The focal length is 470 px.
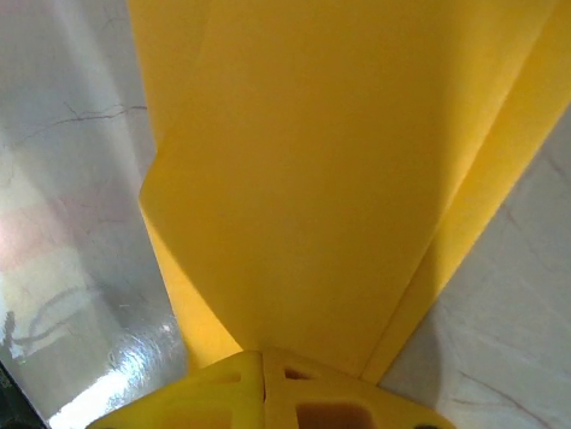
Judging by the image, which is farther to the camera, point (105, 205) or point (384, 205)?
point (105, 205)

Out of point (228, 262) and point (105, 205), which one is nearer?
point (228, 262)

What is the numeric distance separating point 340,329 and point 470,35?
0.152 feet

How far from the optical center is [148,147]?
98mm

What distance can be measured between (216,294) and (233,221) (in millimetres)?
19

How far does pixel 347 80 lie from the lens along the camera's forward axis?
59mm

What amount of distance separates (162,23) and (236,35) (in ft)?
0.063

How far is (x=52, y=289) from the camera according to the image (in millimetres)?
194

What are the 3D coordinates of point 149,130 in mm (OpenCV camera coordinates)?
(-28, -17, 96)

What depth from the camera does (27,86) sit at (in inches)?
5.29

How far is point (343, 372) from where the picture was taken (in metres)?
0.080

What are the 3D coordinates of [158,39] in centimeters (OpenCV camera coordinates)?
(-2.3, -3.1, 8.2)

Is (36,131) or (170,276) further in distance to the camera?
(36,131)

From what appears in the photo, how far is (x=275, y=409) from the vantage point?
0.226 feet

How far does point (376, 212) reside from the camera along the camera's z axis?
0.063 metres

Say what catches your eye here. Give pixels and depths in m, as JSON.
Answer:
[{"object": "creased paper", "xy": [360, 125], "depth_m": 0.060}]

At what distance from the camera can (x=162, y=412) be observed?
0.225ft
